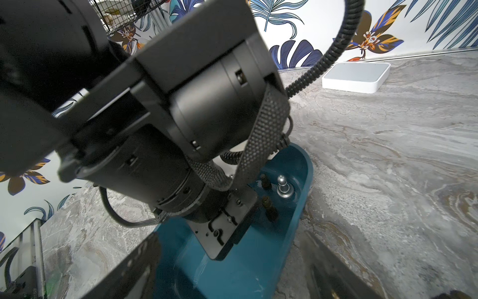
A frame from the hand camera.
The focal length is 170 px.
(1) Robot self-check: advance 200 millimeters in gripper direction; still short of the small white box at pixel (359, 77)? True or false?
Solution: true
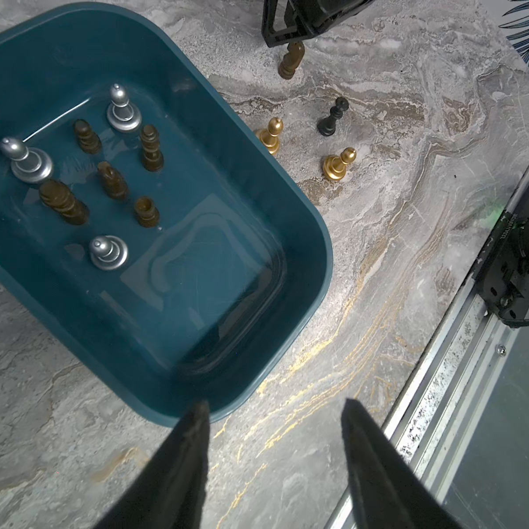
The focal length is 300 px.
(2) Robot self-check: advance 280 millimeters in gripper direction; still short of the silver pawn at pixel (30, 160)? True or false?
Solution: false
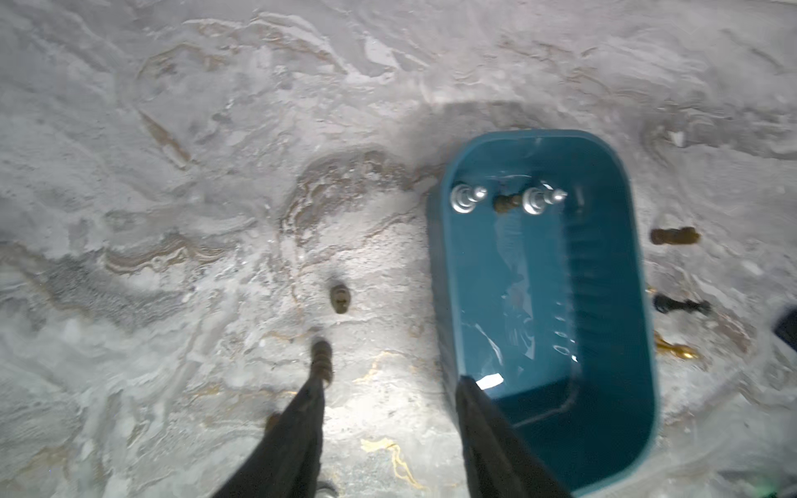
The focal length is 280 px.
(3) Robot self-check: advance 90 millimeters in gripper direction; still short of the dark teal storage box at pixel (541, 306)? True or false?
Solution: true
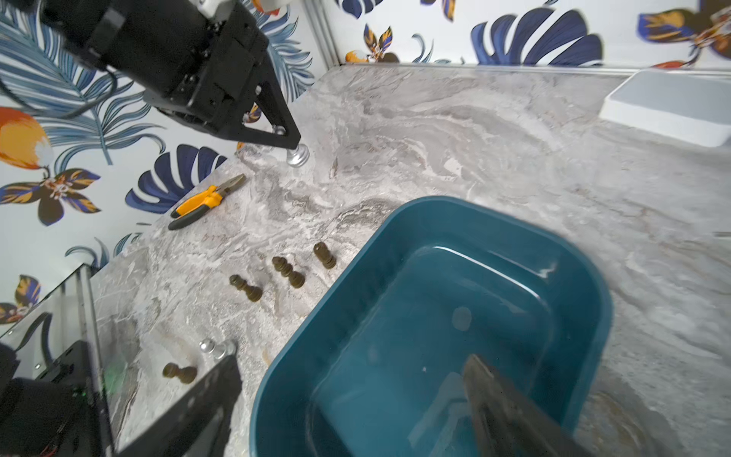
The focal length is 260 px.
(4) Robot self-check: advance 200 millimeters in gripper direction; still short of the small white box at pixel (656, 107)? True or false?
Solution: true
